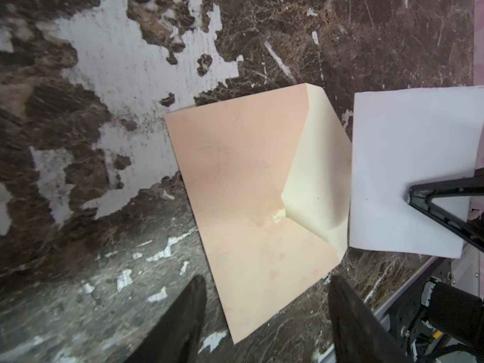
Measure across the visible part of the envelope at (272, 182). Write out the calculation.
Physical size ≈ 17.1 cm
Opposite edges: (246, 96), (306, 289)
Size in the image = √((306 − 246)² + (289 − 96)²) = 202 px
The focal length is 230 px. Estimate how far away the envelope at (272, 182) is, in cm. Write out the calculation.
Depth = focal length × physical size / size in the image = 230 × 17.1 / 202 = 19.5 cm
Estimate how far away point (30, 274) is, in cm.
10.9
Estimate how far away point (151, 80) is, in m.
0.135
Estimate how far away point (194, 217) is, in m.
0.152
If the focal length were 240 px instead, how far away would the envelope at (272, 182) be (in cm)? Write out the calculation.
Depth = focal length × physical size / size in the image = 240 × 17.1 / 202 = 20.3 cm
